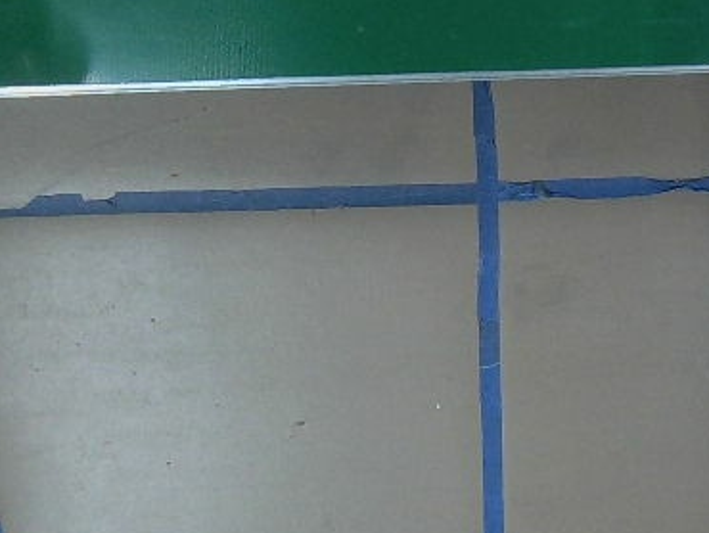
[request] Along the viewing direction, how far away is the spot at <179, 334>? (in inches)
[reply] 17
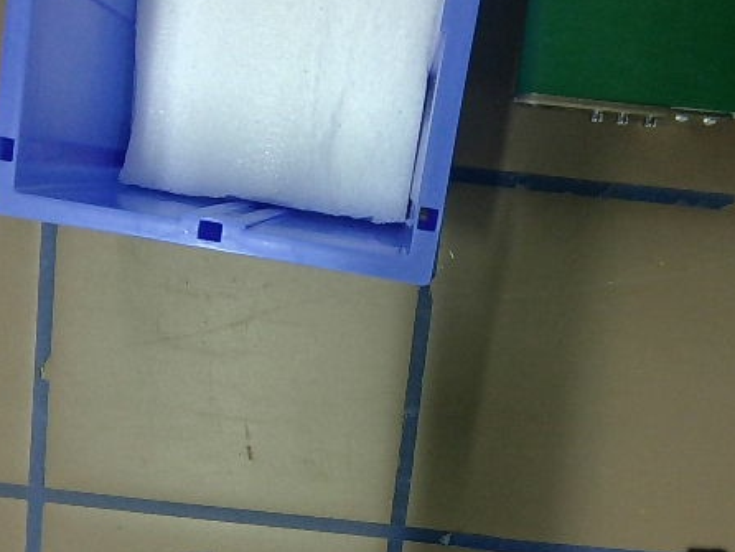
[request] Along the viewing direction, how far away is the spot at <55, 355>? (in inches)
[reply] 20
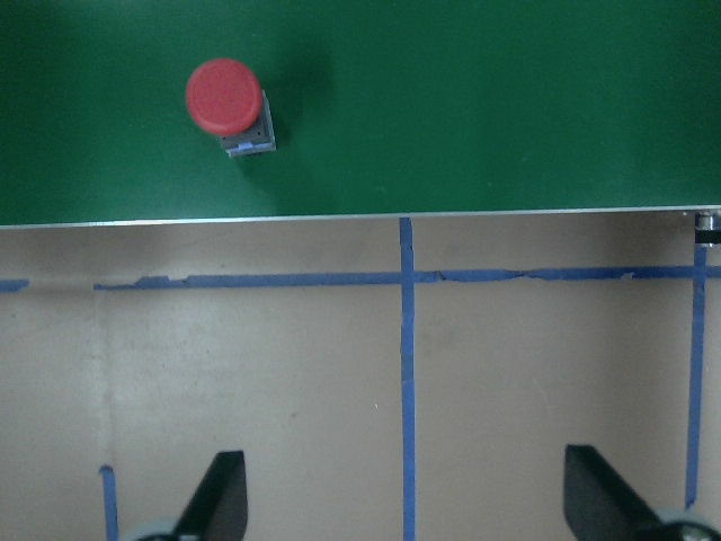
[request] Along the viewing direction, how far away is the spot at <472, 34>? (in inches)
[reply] 13
